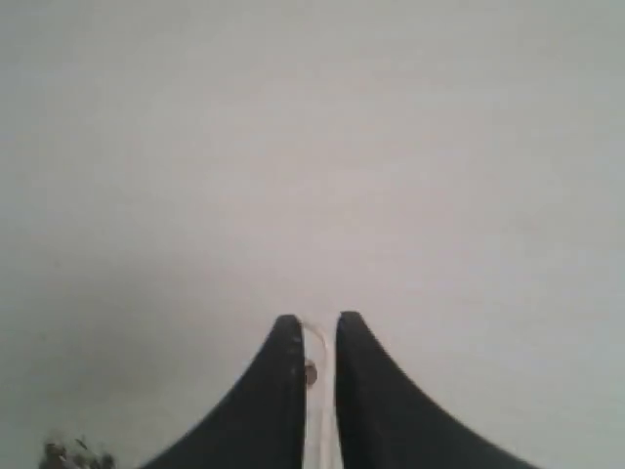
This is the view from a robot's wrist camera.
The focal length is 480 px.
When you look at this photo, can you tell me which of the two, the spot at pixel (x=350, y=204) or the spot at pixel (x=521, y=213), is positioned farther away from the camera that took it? spot at pixel (x=350, y=204)
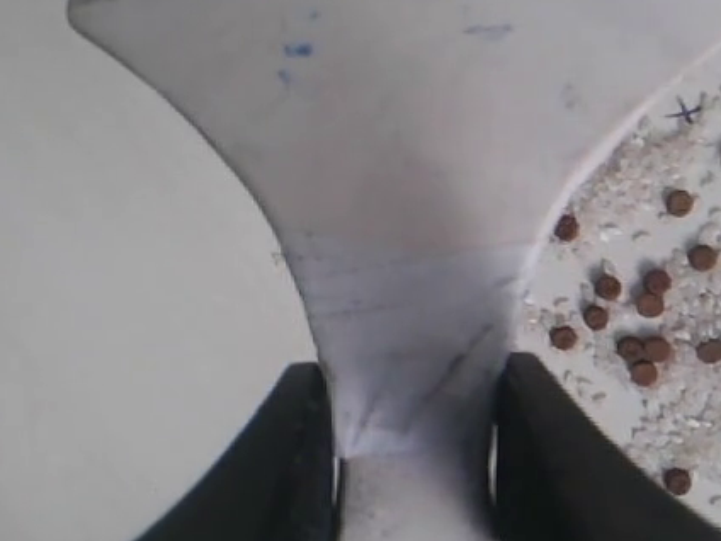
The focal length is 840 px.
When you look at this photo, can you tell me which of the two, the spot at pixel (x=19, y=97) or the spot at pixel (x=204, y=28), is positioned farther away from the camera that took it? spot at pixel (x=19, y=97)
